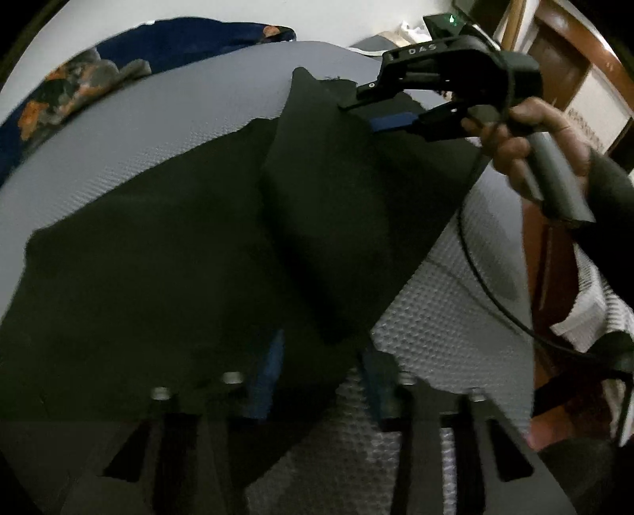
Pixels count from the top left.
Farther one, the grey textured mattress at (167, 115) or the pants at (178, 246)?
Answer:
The grey textured mattress.
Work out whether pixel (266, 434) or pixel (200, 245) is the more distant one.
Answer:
Pixel (200, 245).
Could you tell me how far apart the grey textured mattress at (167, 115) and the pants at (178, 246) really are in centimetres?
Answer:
20.7 cm.
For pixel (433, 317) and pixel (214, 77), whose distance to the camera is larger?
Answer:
Pixel (214, 77).
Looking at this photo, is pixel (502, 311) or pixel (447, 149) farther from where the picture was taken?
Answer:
Pixel (447, 149).
